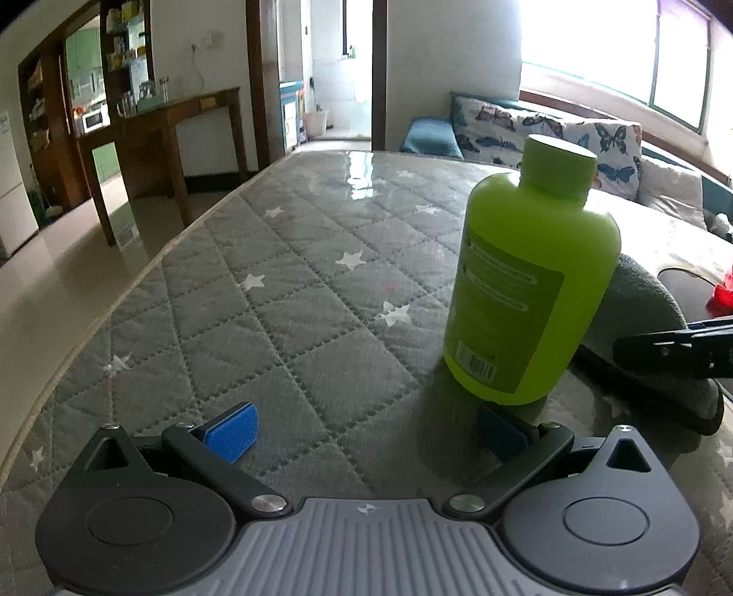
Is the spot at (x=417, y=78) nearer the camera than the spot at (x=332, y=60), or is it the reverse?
the spot at (x=417, y=78)
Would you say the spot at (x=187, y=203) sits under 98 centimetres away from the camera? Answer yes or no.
no
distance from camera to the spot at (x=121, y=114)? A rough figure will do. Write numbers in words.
one hundred forty centimetres
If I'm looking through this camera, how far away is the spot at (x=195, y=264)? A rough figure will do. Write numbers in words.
twenty-five centimetres
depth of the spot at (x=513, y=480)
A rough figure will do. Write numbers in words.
seven centimetres
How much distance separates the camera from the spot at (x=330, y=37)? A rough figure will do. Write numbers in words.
two hundred ninety-one centimetres
